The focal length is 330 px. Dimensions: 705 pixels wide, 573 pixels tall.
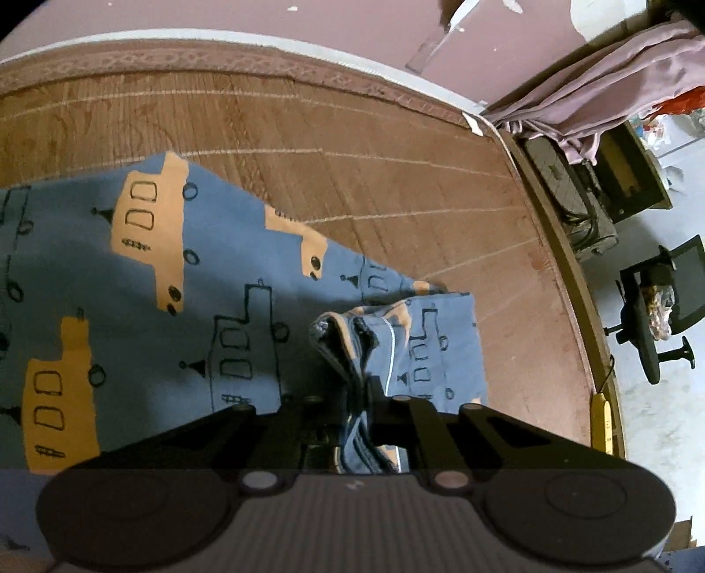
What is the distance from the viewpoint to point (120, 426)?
110 mm

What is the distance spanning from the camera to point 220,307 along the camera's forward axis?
15.6 centimetres

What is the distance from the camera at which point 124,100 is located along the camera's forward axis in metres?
0.143

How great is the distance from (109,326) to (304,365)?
4.12 inches

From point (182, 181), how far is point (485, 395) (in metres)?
0.273

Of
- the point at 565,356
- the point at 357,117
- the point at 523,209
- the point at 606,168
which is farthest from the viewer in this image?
the point at 606,168

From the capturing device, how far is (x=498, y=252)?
388mm

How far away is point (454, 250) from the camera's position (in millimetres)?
316

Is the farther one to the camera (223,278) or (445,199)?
(445,199)

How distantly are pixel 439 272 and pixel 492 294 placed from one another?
0.096 m

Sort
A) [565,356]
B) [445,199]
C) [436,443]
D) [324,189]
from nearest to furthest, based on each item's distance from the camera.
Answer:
1. [436,443]
2. [324,189]
3. [445,199]
4. [565,356]

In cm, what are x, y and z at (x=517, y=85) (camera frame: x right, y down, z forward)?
(34.6, -46.8, 51.7)

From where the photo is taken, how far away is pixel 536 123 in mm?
570

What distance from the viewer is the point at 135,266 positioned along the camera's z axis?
0.431 ft

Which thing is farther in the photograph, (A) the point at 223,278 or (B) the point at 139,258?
(A) the point at 223,278

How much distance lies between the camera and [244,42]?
8.53 inches

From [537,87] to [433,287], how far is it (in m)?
0.589

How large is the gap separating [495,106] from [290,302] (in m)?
0.679

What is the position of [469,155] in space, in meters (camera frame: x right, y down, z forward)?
(0.171, -0.224, 0.431)

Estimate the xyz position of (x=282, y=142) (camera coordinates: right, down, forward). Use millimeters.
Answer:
(-54, -122, 218)

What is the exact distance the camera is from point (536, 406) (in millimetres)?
347

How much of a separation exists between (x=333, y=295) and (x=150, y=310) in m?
0.111
